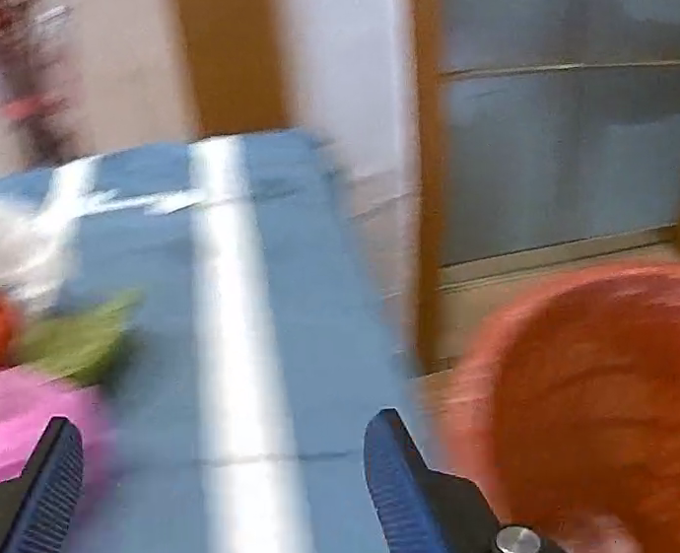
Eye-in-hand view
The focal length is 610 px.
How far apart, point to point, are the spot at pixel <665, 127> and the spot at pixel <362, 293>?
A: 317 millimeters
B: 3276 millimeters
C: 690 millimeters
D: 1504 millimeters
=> D
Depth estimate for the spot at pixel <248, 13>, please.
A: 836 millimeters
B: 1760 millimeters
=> A
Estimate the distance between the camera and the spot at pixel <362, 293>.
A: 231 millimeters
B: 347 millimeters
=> B
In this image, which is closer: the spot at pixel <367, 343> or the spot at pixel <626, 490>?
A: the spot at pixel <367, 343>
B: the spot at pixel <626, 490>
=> A
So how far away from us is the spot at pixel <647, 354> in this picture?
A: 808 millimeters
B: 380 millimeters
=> B
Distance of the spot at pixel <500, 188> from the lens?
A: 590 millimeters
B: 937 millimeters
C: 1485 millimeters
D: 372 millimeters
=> C
